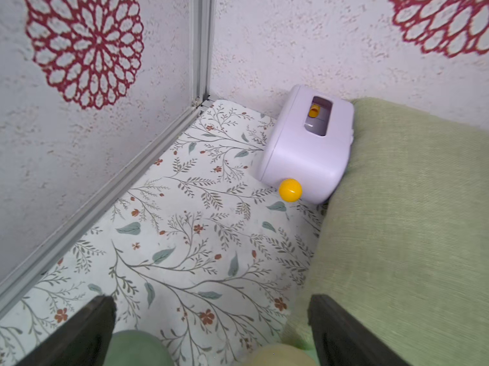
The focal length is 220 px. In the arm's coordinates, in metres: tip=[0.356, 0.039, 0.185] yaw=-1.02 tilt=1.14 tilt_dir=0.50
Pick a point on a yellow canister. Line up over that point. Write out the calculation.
Yellow canister: at (278, 364)
Spot straight below the gripper: (202, 341)
Gap right in the image ≈ 0.054 m
Gap up in the image ≈ -0.019 m
Image right, in the arm's axes = (cos(yaw), sin(yaw)) = (cos(-1.02), sin(-1.02)) = (0.523, -0.852)
Image up, in the arm's axes = (-sin(yaw), cos(yaw)) = (0.852, 0.523)
Move = gap right × image right + gap up × image up = 0.054 × (0.523, -0.852) + (-0.019) × (0.852, 0.523) = (0.012, -0.056) m
New position = tip + move = (0.356, 0.039) + (0.012, -0.056) = (0.368, -0.017) m
Distance to move = √(0.012² + (-0.056)²) = 0.057 m
Lined up to begin with (within 0.02 m)? 0.057 ≥ 0.02, so no
